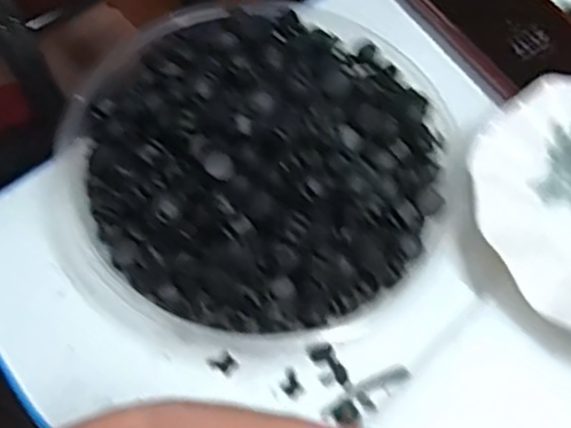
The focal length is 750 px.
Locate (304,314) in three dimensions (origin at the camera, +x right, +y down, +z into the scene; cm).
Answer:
(0.8, 5.3, 42.0)

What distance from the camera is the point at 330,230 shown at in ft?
1.398

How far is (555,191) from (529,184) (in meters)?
0.016

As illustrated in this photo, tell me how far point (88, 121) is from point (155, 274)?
109mm

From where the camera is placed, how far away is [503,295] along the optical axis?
0.445 meters

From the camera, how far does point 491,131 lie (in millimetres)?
476

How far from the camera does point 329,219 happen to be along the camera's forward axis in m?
0.426

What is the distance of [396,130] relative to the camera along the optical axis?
457 millimetres

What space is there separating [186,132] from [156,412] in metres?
0.169

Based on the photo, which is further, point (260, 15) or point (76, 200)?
point (260, 15)

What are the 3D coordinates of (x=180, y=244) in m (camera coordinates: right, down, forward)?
(-0.060, 0.017, 0.421)

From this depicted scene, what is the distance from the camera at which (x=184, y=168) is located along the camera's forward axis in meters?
0.430

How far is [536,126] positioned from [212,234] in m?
0.214

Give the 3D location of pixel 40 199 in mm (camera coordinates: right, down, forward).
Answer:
(-151, -9, 445)

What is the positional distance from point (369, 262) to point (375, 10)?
0.216m

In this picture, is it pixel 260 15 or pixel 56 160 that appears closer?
pixel 56 160

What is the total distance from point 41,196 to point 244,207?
13.0 cm

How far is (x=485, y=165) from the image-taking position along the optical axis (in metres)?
0.465

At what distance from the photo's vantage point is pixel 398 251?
0.434m

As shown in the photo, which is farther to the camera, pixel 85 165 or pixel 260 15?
pixel 260 15

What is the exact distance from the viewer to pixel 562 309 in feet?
1.399
